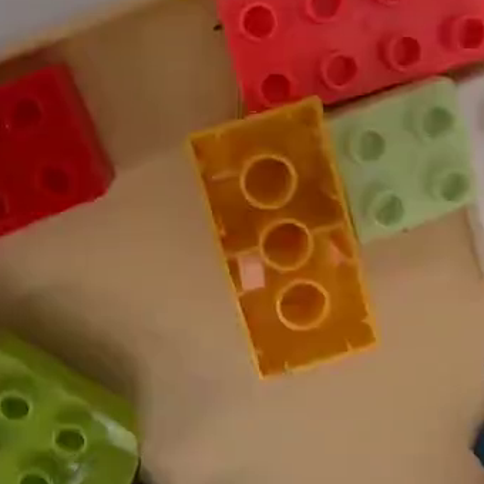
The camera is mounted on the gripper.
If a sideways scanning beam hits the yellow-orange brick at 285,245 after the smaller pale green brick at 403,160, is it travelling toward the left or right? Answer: left
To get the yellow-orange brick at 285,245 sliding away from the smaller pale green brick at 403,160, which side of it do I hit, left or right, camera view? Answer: right
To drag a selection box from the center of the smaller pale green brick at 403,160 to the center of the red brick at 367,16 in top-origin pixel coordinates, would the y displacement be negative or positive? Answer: negative
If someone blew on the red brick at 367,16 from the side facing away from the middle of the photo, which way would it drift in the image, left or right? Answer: left
